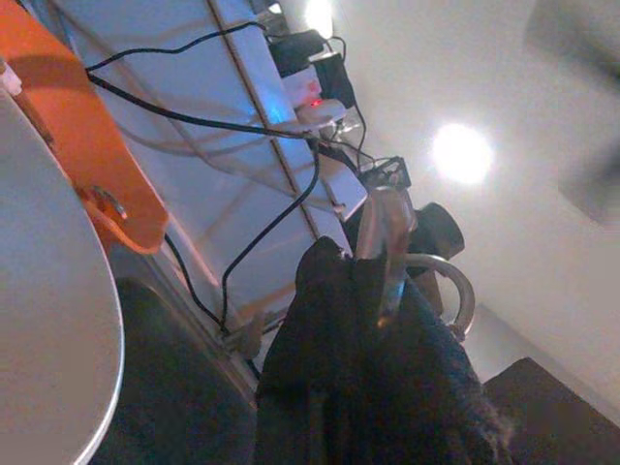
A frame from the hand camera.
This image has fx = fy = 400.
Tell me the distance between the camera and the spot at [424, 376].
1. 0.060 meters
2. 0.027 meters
1
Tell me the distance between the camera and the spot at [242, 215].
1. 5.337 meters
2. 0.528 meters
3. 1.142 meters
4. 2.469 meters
2
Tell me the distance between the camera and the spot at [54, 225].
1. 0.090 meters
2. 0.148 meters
2
